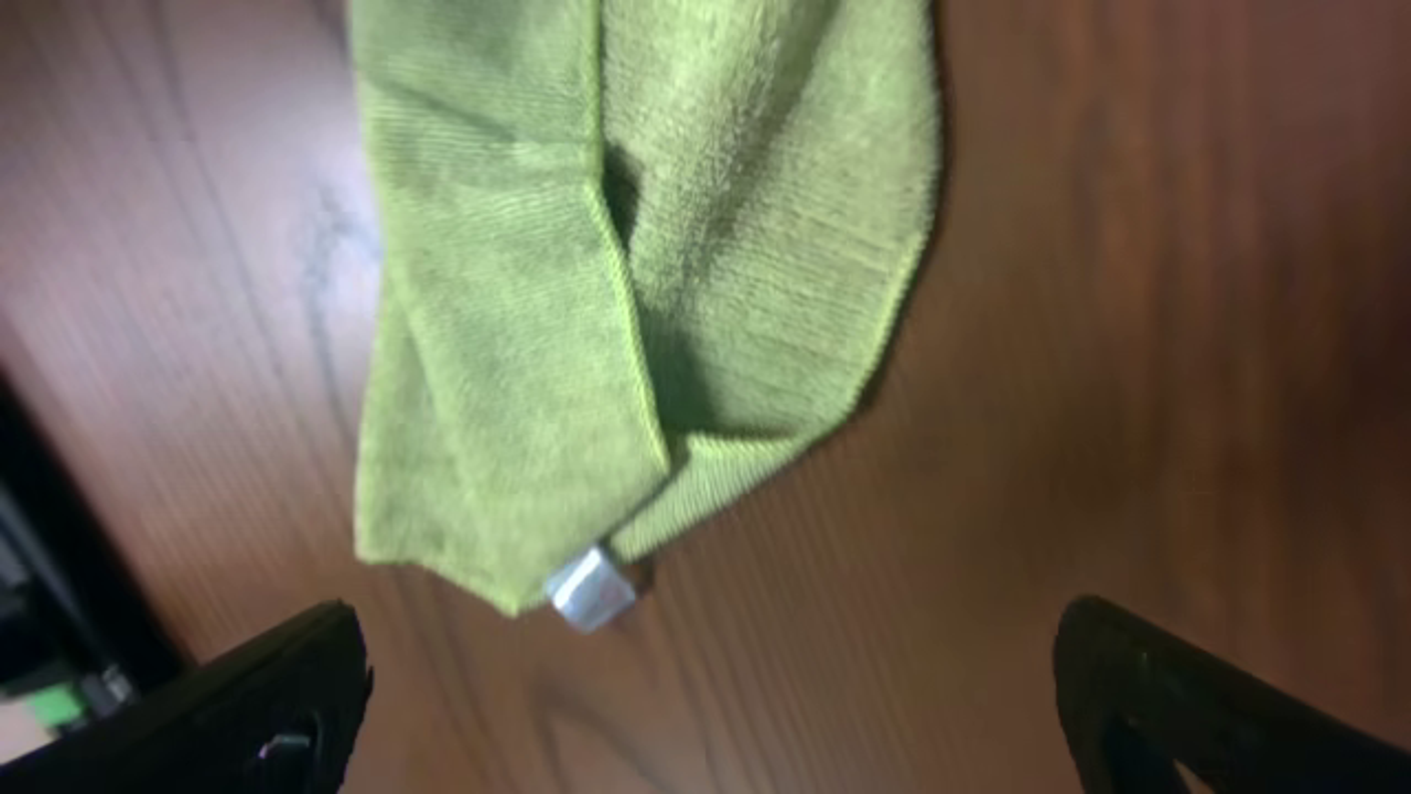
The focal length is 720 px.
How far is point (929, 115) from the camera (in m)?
0.198
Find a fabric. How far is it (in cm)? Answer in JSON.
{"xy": [658, 162], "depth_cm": 21.3}
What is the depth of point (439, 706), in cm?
29.4
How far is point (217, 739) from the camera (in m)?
0.068
